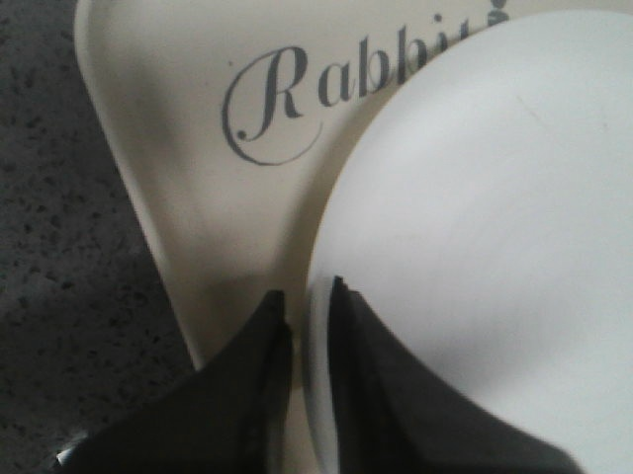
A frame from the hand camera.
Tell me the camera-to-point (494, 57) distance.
I'd estimate 15.0 cm.

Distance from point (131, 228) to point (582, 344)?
My estimate is 14.6 cm.

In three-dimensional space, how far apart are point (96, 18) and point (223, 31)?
Roughly 3.3 cm in a straight line.

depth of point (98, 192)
About 13.1 cm from the camera.

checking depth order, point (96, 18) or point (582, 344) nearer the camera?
Point (96, 18) is nearer.

